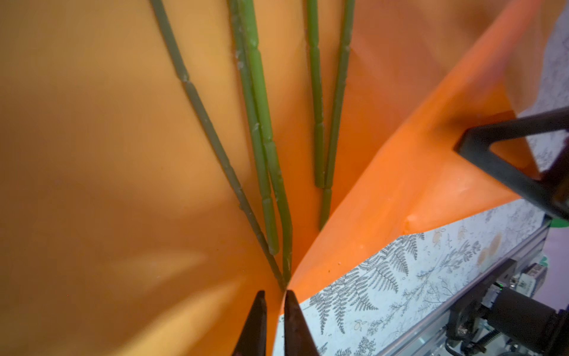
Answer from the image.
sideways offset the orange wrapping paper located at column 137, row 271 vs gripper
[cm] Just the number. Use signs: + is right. -6.2
